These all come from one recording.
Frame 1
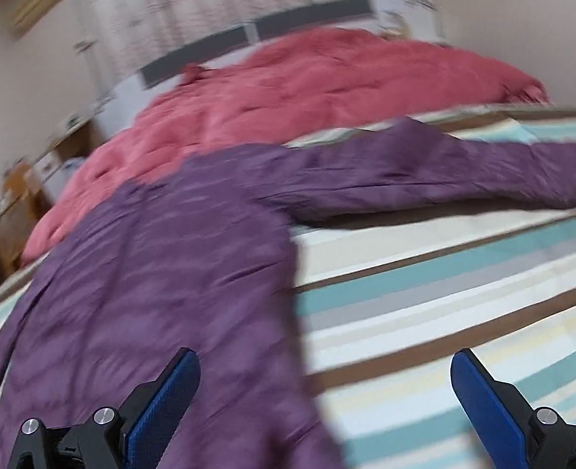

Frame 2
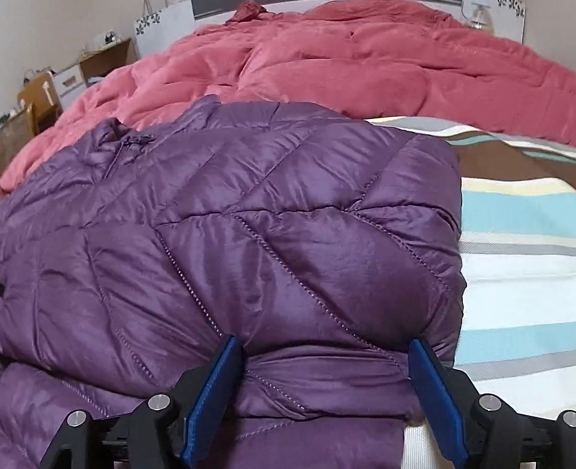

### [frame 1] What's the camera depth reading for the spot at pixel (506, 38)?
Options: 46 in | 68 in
46 in

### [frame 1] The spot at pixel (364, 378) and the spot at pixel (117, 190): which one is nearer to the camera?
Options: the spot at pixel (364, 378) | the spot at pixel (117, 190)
the spot at pixel (364, 378)

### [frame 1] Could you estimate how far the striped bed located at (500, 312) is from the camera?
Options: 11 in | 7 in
7 in

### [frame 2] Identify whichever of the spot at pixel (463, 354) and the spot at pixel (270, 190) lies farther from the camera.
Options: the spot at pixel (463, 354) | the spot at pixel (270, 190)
the spot at pixel (270, 190)

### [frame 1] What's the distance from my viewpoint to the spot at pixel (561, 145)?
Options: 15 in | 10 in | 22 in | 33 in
10 in

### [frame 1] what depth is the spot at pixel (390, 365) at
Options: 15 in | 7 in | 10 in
7 in

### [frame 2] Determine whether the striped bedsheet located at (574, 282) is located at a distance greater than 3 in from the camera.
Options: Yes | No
Yes

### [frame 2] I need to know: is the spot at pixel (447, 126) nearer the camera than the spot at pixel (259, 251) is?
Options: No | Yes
No

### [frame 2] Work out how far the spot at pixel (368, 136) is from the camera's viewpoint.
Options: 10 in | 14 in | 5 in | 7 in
7 in

